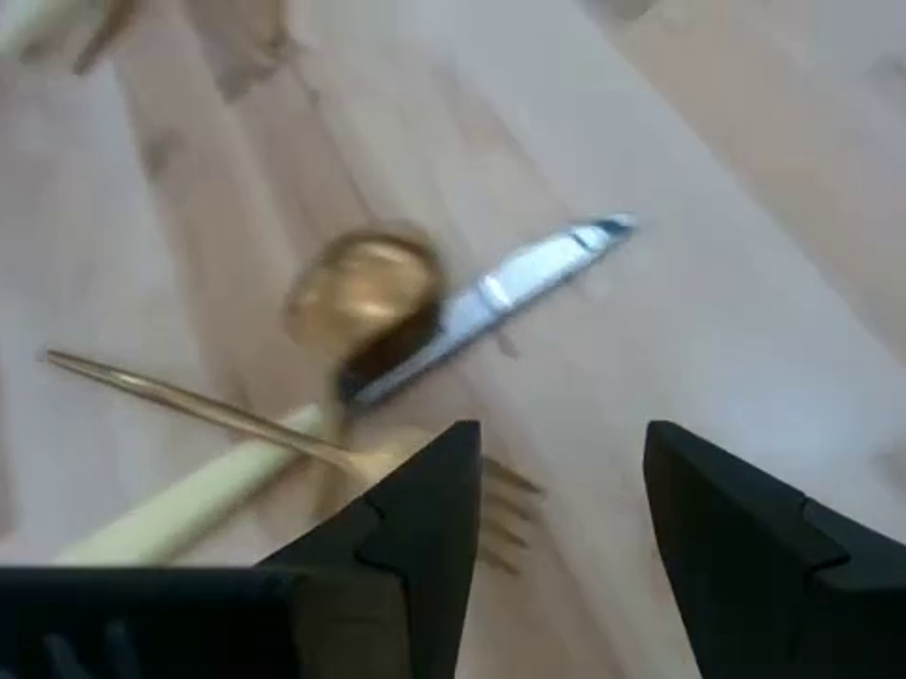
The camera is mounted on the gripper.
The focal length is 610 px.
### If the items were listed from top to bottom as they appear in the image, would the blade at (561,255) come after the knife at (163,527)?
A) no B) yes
A

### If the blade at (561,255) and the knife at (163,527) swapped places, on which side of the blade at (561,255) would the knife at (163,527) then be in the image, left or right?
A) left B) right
B

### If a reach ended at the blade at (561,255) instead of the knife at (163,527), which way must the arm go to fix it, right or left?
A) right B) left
B

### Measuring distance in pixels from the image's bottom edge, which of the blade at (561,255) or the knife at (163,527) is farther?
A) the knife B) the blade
B

